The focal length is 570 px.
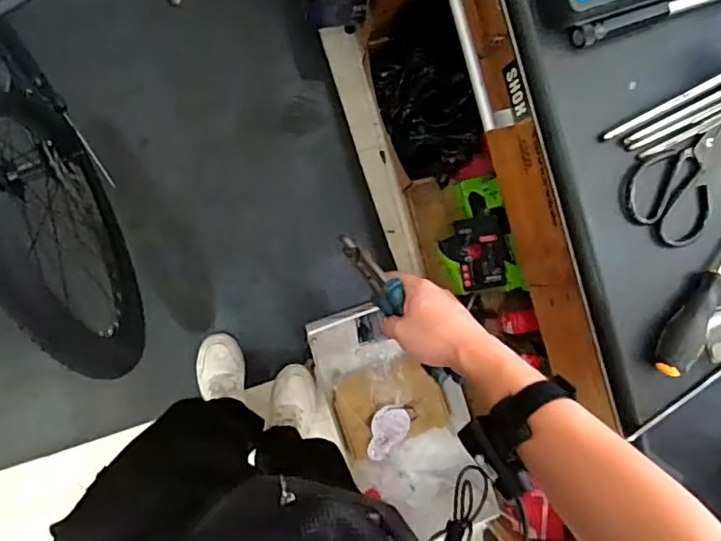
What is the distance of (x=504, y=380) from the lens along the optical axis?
0.45m

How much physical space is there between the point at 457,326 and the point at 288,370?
2.891ft

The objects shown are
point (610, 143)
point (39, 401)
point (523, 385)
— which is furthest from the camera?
point (39, 401)

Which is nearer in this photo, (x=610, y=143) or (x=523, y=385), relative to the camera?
(x=523, y=385)

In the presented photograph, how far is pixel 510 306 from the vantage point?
4.159 feet

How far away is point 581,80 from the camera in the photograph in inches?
21.12

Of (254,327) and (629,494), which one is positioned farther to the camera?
(254,327)

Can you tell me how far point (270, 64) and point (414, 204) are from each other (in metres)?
0.47

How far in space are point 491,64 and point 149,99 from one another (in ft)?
3.08

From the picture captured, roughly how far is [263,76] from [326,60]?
0.16 m

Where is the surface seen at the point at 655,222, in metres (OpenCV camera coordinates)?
(0.276, -0.046, 0.531)

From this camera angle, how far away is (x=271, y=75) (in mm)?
1324

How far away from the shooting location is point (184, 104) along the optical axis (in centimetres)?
132.3

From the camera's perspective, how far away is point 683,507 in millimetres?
359

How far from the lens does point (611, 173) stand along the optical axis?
0.54 meters

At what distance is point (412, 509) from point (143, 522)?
3.059 ft

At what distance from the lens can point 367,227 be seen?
1373mm

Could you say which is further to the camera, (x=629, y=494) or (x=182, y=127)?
(x=182, y=127)

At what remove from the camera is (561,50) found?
53.6 centimetres

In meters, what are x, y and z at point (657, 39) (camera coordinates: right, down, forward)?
(0.290, -0.226, 0.547)

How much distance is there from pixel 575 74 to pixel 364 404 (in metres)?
0.95

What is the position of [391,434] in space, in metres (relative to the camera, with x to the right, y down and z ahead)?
(0.072, 0.379, 1.332)

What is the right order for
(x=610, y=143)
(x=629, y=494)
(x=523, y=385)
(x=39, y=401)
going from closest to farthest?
(x=629, y=494) → (x=523, y=385) → (x=610, y=143) → (x=39, y=401)
